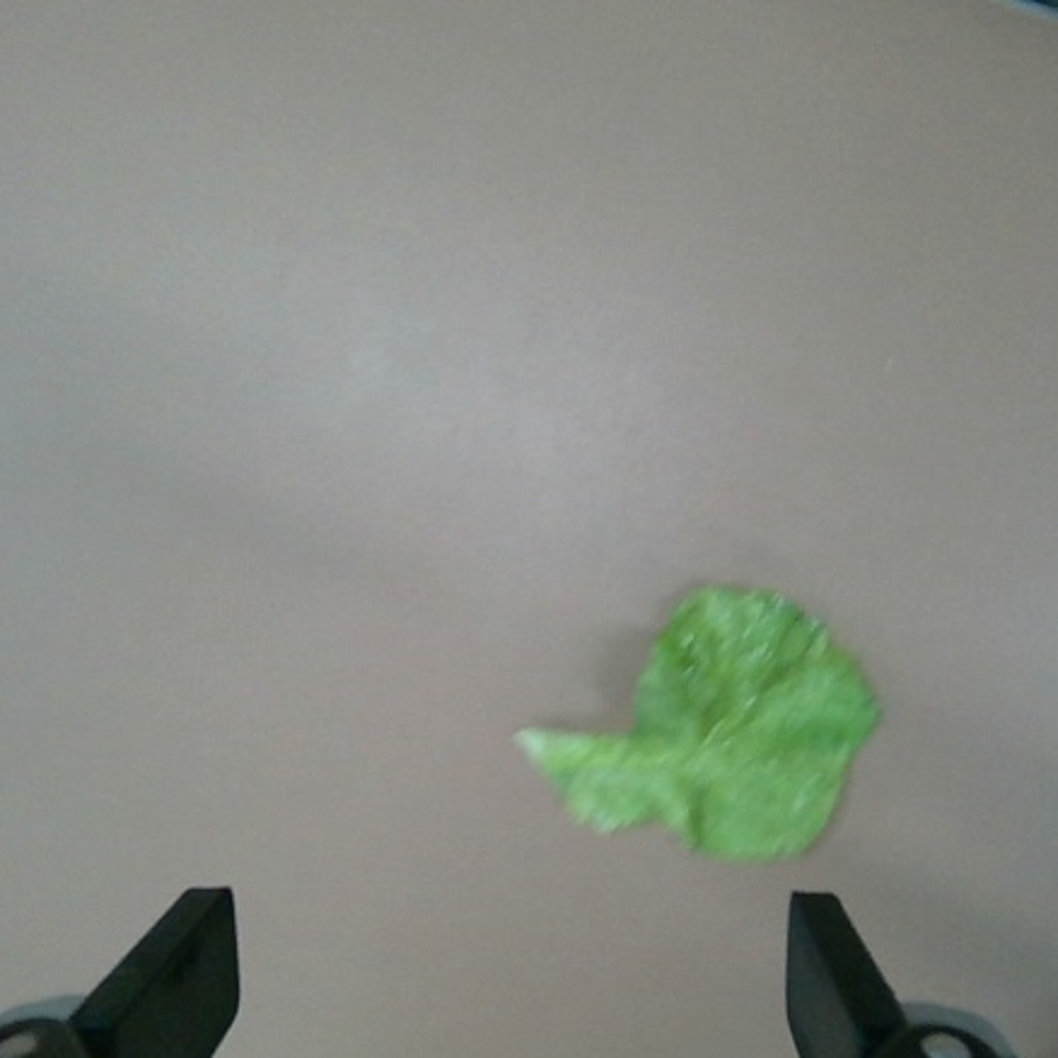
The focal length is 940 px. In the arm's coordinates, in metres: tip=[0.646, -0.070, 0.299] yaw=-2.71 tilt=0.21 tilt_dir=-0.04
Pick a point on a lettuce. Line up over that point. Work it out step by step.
Lettuce: pixel (725, 728)
Spot straight below the gripper: (664, 722)
Gap right in the picture ≈ 0.029 m
Gap up in the picture ≈ -0.002 m
Picture right, in the arm's axes = (cos(yaw), sin(yaw)) = (cos(-2.71), sin(-2.71)) = (-0.908, -0.418)
Picture up, in the arm's axes = (-sin(yaw), cos(yaw)) = (0.418, -0.908)
Move = gap right * picture right + gap up * picture up = 0.029 * (-0.908, -0.418) + (-0.002) * (0.418, -0.908) = (-0.027, -0.010) m
Target = tip + move = (0.646, -0.070) + (-0.027, -0.010) = (0.619, -0.080) m
Length of the move = sqrt((-0.027)^2 + (-0.010)^2) = 0.029 m
Lined up before the move (within 0.02 m)? 0.029 >= 0.02, so no
